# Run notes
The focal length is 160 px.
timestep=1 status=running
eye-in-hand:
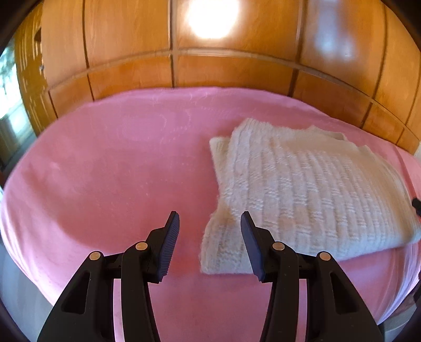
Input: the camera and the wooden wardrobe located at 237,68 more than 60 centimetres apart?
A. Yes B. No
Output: B
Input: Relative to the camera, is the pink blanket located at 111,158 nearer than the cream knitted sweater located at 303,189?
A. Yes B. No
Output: B
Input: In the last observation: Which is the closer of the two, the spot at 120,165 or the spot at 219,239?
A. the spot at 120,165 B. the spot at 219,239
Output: B
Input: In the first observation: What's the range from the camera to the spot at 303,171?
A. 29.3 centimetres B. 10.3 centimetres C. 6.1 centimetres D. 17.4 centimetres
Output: D
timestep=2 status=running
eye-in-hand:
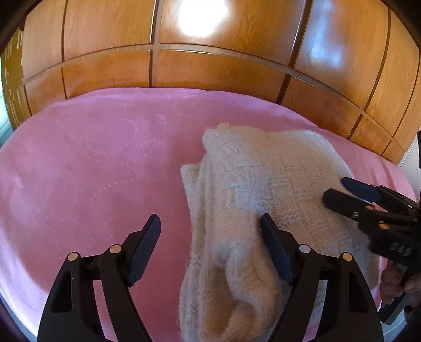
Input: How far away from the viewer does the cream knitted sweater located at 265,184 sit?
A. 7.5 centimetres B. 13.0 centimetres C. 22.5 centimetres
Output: B
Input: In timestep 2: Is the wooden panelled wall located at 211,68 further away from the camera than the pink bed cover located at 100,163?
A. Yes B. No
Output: A
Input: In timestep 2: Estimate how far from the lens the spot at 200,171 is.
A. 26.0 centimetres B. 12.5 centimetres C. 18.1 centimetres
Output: C
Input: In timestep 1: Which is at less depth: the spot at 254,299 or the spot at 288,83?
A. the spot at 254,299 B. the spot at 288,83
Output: A
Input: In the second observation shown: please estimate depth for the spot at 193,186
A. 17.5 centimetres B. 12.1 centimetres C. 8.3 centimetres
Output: A
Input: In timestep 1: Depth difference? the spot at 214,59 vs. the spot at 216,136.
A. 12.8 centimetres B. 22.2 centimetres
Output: A
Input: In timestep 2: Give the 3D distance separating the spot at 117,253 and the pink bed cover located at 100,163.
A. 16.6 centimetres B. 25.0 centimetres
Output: A
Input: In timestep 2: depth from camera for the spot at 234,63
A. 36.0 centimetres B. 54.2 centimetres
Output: A
